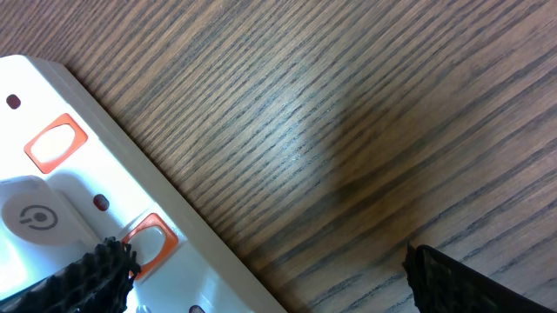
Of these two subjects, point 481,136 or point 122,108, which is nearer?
point 481,136

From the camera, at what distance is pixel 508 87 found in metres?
0.097

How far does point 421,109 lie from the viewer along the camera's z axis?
0.339ft

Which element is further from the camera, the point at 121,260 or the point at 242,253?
the point at 242,253

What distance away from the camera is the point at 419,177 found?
10.5cm

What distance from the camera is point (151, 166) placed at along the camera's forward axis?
0.123 meters

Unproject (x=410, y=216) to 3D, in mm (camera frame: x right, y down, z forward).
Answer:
(51, 23, 107)

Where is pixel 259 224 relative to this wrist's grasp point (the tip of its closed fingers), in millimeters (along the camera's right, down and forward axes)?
(-7, -6, 24)

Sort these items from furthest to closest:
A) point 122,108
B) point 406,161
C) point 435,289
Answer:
point 122,108
point 406,161
point 435,289

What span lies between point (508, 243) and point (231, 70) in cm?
12.3

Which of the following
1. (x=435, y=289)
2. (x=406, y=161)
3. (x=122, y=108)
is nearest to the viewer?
(x=435, y=289)

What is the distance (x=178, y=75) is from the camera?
0.122 meters

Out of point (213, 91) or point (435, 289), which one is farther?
point (213, 91)

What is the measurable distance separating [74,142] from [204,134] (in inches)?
1.97

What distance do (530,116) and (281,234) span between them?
3.91 inches

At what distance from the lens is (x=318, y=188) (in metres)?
0.113

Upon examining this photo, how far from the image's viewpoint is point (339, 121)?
0.110 meters

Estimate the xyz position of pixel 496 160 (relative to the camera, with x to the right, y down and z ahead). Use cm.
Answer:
(7.9, 0.2, 10.0)

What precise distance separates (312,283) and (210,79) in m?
0.096

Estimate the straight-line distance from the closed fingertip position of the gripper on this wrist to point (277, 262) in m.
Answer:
0.026

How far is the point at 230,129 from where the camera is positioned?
11.9 cm

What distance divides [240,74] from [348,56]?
43mm

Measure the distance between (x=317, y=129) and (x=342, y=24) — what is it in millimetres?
41

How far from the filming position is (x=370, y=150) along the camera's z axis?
0.108m

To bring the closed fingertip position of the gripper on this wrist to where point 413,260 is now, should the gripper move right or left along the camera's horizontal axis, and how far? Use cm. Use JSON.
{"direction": "right", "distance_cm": 4.7}

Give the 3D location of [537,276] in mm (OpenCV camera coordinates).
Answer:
(93, 43, 100)

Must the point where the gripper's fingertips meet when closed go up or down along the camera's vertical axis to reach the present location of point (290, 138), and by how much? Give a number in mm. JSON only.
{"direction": "up", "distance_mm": 42}
